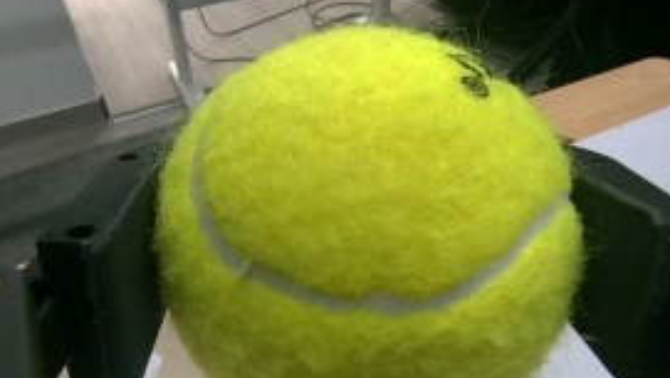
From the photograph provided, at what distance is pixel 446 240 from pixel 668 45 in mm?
1602

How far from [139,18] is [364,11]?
956 mm

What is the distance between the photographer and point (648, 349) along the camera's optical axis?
0.082m

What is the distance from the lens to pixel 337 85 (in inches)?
3.13

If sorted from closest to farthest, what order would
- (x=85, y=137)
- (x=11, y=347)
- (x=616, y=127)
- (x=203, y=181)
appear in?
(x=11, y=347)
(x=203, y=181)
(x=616, y=127)
(x=85, y=137)

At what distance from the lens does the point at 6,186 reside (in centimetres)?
148.0

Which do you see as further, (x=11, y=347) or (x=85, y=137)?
(x=85, y=137)

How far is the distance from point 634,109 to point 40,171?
59.28 inches

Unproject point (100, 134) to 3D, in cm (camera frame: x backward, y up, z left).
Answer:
(-167.4, 16.9, 73.8)

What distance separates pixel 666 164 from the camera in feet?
1.613

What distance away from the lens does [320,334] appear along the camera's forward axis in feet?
0.247

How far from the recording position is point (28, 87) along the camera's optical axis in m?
1.568

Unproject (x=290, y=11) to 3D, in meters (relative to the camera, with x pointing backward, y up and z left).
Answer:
(-2.372, 0.767, 0.195)

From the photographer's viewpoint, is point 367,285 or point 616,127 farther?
point 616,127

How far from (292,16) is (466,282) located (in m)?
2.385

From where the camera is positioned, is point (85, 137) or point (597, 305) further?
point (85, 137)

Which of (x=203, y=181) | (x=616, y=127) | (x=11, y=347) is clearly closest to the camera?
(x=11, y=347)

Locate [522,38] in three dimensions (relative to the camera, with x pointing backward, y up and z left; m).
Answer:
(-1.879, 0.511, -0.638)

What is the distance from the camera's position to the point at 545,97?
2.012 feet

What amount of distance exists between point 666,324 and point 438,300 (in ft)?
0.120

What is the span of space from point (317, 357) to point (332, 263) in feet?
0.046

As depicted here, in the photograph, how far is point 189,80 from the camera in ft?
5.901

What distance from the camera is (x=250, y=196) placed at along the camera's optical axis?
78 mm
